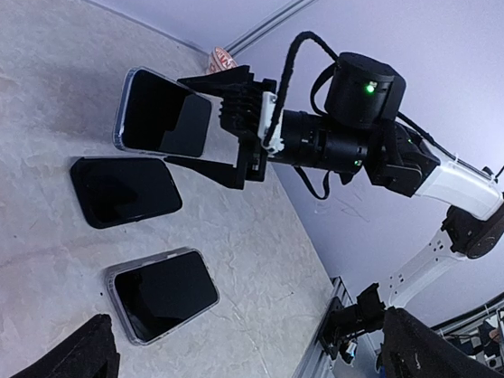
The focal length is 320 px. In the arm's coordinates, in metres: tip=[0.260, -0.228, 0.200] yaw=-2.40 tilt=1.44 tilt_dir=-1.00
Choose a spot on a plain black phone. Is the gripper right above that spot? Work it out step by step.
Plain black phone: pixel (160, 291)
Going straight down, the gripper lands at: (39, 374)
Error right in the image ~ 0.091 m
Error up in the image ~ 0.125 m
Image right, in the arm's axes = (cos(yaw), sin(yaw)) = (cos(-2.40), sin(-2.40)) = (-0.737, -0.675)
Image up, in the arm's axes = (-sin(yaw), cos(yaw)) = (0.675, -0.737)
Move = error right * image right + error up * image up = 0.091 * (-0.737, -0.675) + 0.125 * (0.675, -0.737) = (0.017, -0.154) m
New position = tip + move = (0.260, -0.228) + (0.017, -0.154) = (0.277, -0.382) m
Distance to move = sqrt(0.017**2 + (-0.154)**2) = 0.155 m
Lined up (within 0.02 m)? 0.155 >= 0.02, so no
